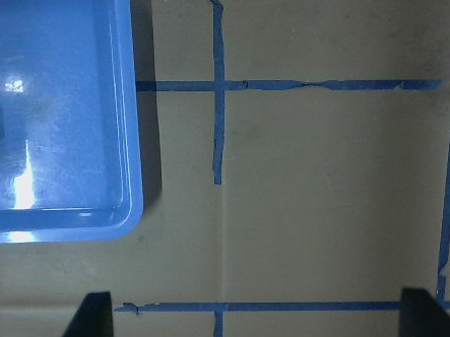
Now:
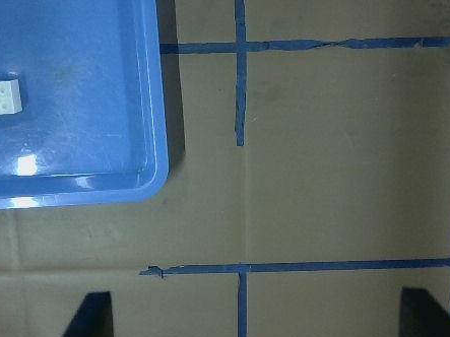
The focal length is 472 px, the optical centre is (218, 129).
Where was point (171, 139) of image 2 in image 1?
[147, 176]
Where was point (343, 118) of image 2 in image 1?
[322, 159]
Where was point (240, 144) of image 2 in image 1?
[217, 183]
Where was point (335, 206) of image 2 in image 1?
[313, 247]
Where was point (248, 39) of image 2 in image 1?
[226, 78]
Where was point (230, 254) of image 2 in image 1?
[206, 292]
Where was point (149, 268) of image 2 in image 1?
[124, 305]
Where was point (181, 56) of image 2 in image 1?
[159, 93]
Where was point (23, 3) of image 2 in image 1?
[1, 38]
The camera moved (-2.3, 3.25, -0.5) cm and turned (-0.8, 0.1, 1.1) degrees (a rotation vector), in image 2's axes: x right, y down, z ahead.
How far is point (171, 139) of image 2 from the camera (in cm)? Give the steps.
Same point in image 1: (147, 176)
Lens distortion: small
Without the rotation = (147, 176) rotated by (0.8, -0.1, -1.1) degrees = (147, 171)
Shift in y = 171 - 139 = 32 px
Pixels from centre = 171 - 129 = 42 px
Depth = (focal length * move down - pixels from centre * move ahead) / shift = (472 * 3.25 - 42 * (-0.5)) / 32 = (1534 - (-21)) / 32 = 1555 / 32 = 48.6 cm
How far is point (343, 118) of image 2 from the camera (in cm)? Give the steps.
Same point in image 1: (322, 159)
Lens distortion: small
Without the rotation = (322, 159) rotated by (0.8, -0.1, -1.1) degrees = (322, 150)
Shift in y = 150 - 118 = 32 px
Pixels from centre = 150 - 129 = 21 px
Depth = (focal length * move down - pixels from centre * move ahead) / shift = (472 * 3.25 - 21 * (-0.5)) / 32 = (1534 - (-10.5)) / 32 = 1544.5 / 32 = 48.3 cm
